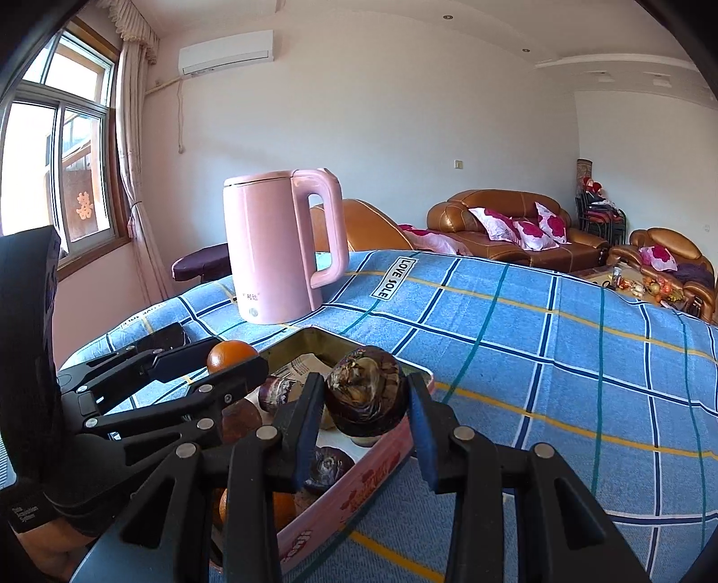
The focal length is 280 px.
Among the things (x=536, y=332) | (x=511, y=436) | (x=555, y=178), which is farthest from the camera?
(x=555, y=178)

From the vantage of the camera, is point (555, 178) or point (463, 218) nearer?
point (463, 218)

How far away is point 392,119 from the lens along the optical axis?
2004 millimetres

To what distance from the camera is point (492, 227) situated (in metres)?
1.987

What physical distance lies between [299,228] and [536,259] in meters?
2.147

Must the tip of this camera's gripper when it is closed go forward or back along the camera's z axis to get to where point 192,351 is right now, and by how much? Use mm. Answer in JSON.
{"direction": "forward", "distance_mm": 26}

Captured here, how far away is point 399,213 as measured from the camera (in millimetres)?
2385

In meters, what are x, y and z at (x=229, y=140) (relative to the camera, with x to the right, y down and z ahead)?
(-1.047, -1.333, 1.693)

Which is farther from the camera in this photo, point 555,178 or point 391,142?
point 555,178

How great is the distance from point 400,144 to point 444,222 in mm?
809

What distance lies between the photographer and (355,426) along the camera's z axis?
101 mm

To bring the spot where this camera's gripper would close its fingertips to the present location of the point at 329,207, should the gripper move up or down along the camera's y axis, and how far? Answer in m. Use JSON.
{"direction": "up", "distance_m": 0.168}

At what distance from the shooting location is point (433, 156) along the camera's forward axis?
2248 mm

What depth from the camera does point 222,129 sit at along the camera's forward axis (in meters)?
1.636

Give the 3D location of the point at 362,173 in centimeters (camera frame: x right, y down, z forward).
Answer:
(0.2, -114.9, 214.1)

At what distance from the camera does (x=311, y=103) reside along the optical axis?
1.768 m

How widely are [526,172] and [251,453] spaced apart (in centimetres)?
362.0

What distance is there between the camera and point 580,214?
8.888 ft

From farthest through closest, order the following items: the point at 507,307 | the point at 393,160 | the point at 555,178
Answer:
the point at 555,178, the point at 393,160, the point at 507,307

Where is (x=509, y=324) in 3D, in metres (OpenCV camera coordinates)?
(0.178, 0.019, 0.299)

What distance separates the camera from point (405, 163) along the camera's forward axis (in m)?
2.205

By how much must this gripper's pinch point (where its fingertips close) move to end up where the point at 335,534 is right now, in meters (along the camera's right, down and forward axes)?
(-0.018, 0.107, 0.002)

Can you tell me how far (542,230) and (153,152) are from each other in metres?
3.507

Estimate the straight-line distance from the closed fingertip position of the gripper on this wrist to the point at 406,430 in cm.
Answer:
7.0

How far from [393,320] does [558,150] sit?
4.085 m

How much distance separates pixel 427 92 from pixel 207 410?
2882mm
